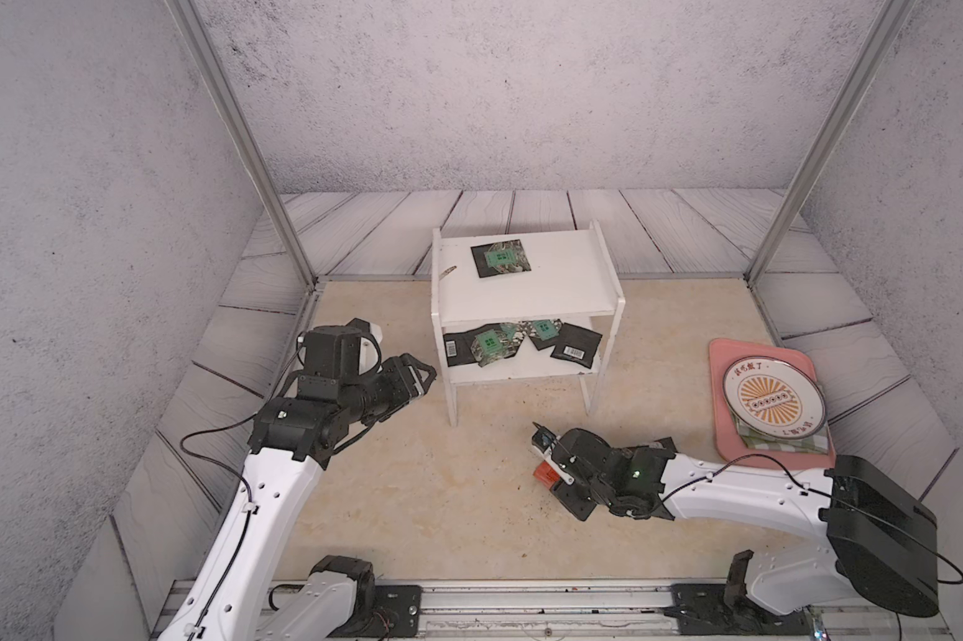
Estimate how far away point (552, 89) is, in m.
0.917
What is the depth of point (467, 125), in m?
0.971
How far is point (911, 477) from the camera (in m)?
0.805
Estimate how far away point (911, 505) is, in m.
0.457
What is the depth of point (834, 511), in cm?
43.9
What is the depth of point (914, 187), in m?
0.784
